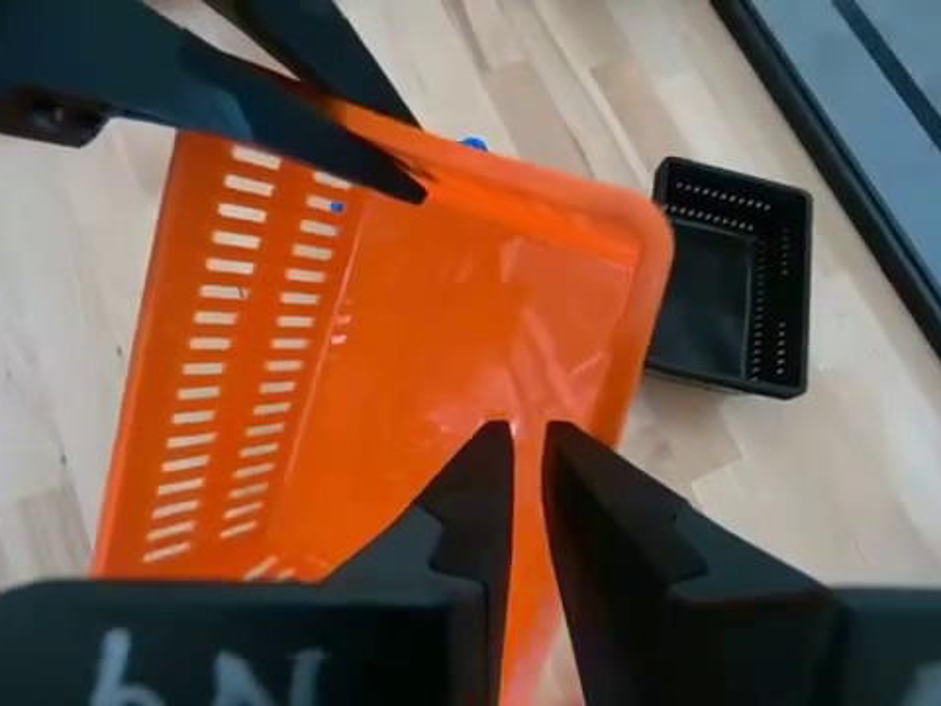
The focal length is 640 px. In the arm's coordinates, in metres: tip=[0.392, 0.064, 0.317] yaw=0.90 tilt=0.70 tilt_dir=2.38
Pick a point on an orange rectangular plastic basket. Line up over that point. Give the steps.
Orange rectangular plastic basket: pixel (365, 322)
Going straight down, the gripper lands at: (447, 547)
Offset right in the picture ≈ -0.038 m
Offset up in the picture ≈ 0.056 m
Picture right, in the arm's axes = (cos(yaw), sin(yaw)) = (cos(0.90), sin(0.90)) = (0.622, 0.783)
Picture up, in the arm's axes = (-sin(yaw), cos(yaw)) = (-0.783, 0.622)
Move = offset right × picture right + offset up × picture up = -0.038 × (0.622, 0.783) + 0.056 × (-0.783, 0.622) = (-0.067, 0.005) m
New position = tip + move = (0.392, 0.064) + (-0.067, 0.005) = (0.325, 0.069) m
Length of the move = √((-0.067)² + 0.005²) = 0.067 m
Lined up already (within 0.02 m)? 0.067 ≥ 0.02, so no
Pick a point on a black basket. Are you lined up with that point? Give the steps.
Black basket: pixel (732, 326)
Going straight down, the gripper lands at: (447, 547)
Offset right in the picture ≈ 0.211 m
Offset up in the picture ≈ 0.160 m
Picture right, in the arm's axes = (cos(yaw), sin(yaw)) = (cos(0.90), sin(0.90)) = (0.622, 0.783)
Picture up, in the arm's axes = (-sin(yaw), cos(yaw)) = (-0.783, 0.622)
Move = offset right × picture right + offset up × picture up = 0.211 × (0.622, 0.783) + 0.160 × (-0.783, 0.622) = (0.006, 0.265) m
New position = tip + move = (0.392, 0.064) + (0.006, 0.265) = (0.398, 0.329) m
Length of the move = √(0.006² + 0.265²) = 0.265 m
Lined up (within 0.02 m)? 0.265 ≥ 0.02, so no
